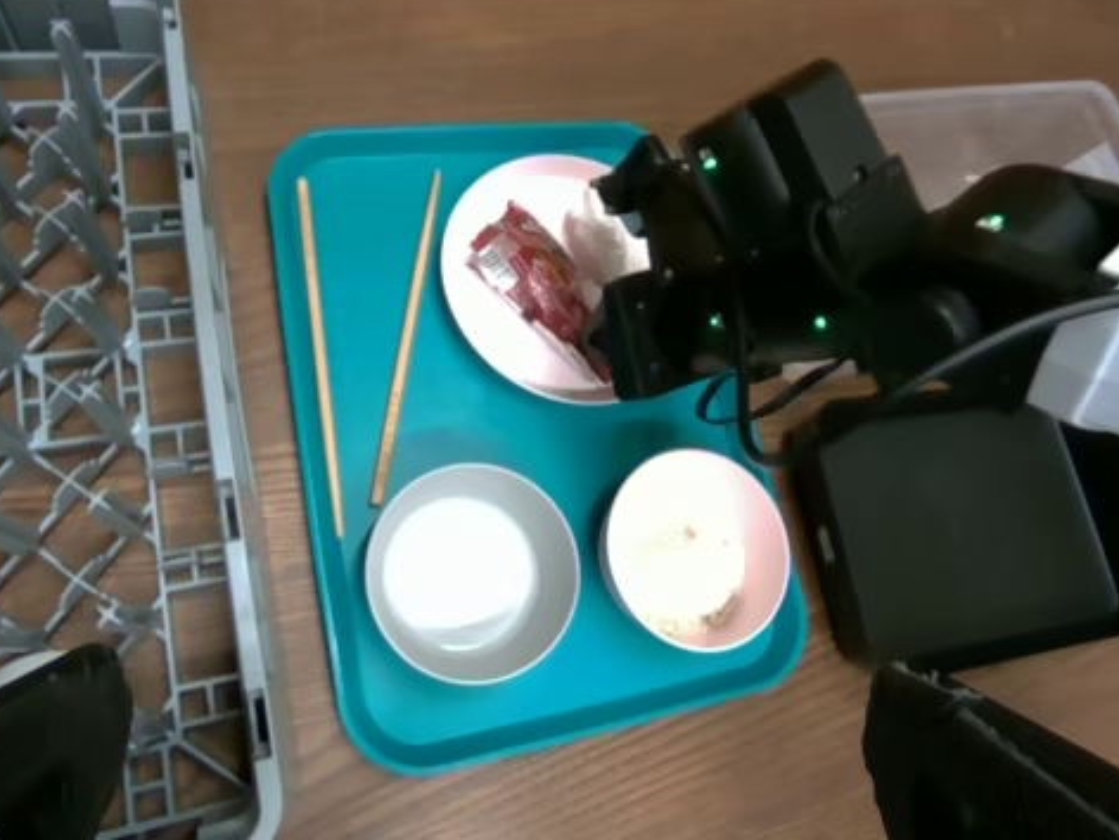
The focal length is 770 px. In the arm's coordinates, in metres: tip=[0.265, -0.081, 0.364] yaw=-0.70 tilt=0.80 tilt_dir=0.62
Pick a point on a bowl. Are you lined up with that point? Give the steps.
Bowl: pixel (475, 568)
Going straight down, the gripper lands at: (336, 668)
Offset right in the picture ≈ 0.079 m
Offset up in the picture ≈ 0.059 m
Picture right, in the arm's axes = (cos(yaw), sin(yaw)) = (cos(-0.70), sin(-0.70)) = (0.765, -0.644)
Picture up, in the arm's axes = (-sin(yaw), cos(yaw)) = (0.644, 0.765)
Move = offset right * picture right + offset up * picture up = 0.079 * (0.765, -0.644) + 0.059 * (0.644, 0.765) = (0.098, -0.006) m
Goal = tip + move = (0.265, -0.081) + (0.098, -0.006) = (0.363, -0.087) m
Distance to move = sqrt(0.098^2 + (-0.006)^2) = 0.098 m
Lined up (within 0.02 m)? 0.098 >= 0.02, so no
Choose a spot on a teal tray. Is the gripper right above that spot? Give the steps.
Teal tray: pixel (610, 682)
Going straight down, the gripper lands at: (336, 668)
Offset right in the picture ≈ 0.166 m
Offset up in the picture ≈ -0.006 m
Picture right, in the arm's axes = (cos(yaw), sin(yaw)) = (cos(-0.70), sin(-0.70)) = (0.765, -0.644)
Picture up, in the arm's axes = (-sin(yaw), cos(yaw)) = (0.644, 0.765)
Move = offset right * picture right + offset up * picture up = 0.166 * (0.765, -0.644) + (-0.006) * (0.644, 0.765) = (0.123, -0.111) m
Goal = tip + move = (0.265, -0.081) + (0.123, -0.111) = (0.388, -0.192) m
Distance to move = sqrt(0.123^2 + (-0.111)^2) = 0.166 m
Lined up (within 0.02 m)? 0.166 >= 0.02, so no
